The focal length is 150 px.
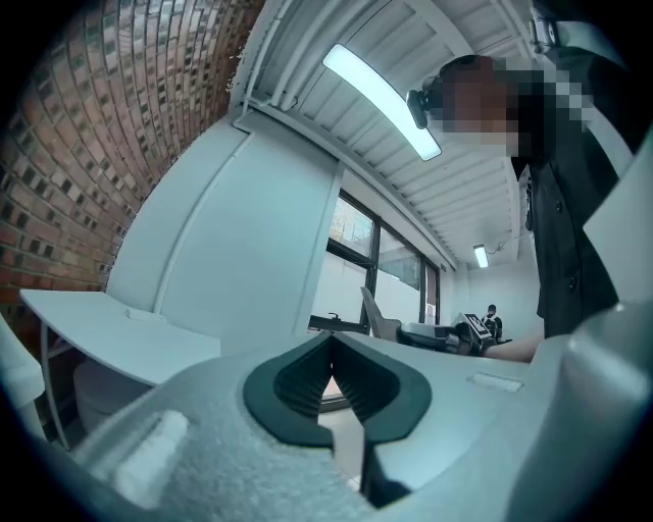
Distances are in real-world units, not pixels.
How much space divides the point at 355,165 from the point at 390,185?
2.148 feet

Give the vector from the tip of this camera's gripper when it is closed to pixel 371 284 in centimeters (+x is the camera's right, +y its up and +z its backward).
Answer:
(55.4, -33.7, -183.4)

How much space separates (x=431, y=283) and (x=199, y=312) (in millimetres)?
4016

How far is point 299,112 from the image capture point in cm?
133.5

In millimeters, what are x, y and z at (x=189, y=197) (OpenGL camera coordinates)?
(-925, 384, -784)

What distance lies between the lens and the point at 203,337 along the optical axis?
2.208 ft

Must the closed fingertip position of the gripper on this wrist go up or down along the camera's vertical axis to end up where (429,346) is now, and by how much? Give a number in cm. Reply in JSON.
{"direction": "down", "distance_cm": 10.1}

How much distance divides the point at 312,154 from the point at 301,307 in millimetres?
1529

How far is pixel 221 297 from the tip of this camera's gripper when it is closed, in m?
0.981

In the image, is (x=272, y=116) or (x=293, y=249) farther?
(x=272, y=116)

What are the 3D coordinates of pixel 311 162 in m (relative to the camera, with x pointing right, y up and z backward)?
(-0.174, 0.957, -1.455)

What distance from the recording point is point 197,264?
765 millimetres

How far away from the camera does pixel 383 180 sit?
76.22 inches

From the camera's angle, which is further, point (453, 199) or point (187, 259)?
point (453, 199)

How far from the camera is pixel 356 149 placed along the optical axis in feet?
5.526

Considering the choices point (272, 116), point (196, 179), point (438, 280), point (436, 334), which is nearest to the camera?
point (436, 334)

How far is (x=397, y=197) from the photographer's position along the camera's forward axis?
6.797ft

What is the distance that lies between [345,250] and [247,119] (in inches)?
68.40

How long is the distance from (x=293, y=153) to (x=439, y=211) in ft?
7.961

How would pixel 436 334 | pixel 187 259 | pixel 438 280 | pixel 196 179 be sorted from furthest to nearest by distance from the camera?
pixel 438 280
pixel 196 179
pixel 187 259
pixel 436 334

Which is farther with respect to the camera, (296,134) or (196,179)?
(296,134)

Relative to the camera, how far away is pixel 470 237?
2.549 metres

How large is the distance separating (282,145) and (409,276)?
283.2 cm

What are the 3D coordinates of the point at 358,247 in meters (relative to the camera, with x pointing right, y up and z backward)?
(0.401, 0.104, -2.035)

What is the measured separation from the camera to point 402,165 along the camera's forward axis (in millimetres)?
1737

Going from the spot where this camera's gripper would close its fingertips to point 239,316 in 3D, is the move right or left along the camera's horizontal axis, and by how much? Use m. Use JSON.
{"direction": "left", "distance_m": 0.562}

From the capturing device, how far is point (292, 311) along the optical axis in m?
1.049
